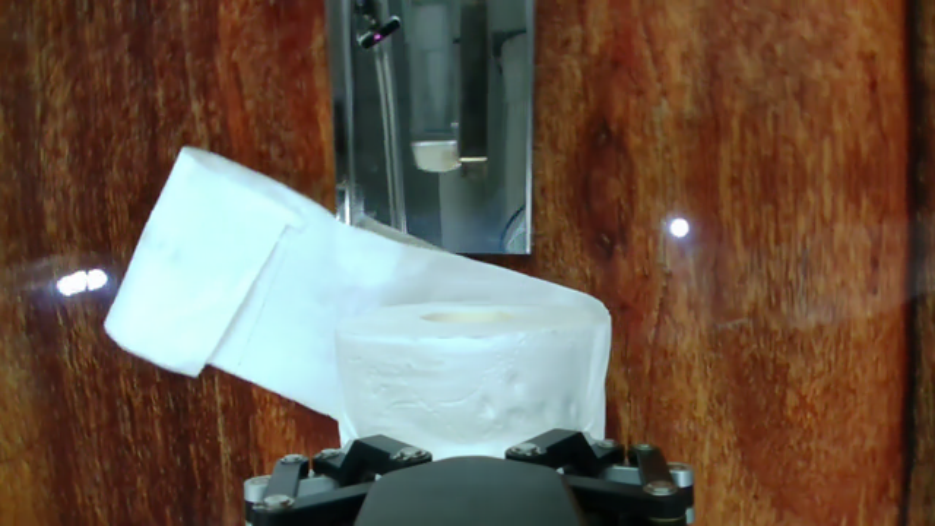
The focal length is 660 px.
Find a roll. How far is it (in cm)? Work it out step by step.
Pixel: (469, 374)
Endpoints: (341, 380), (604, 380)
Apparent span = 604 - 341 = 263 px
Actual span ≈ 9.4 cm
Depth = focal length * actual span / apparent span = 660 * 9.4 / 263 = 23.6 cm
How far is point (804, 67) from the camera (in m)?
0.34
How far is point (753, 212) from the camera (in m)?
0.35
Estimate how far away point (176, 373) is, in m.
0.36
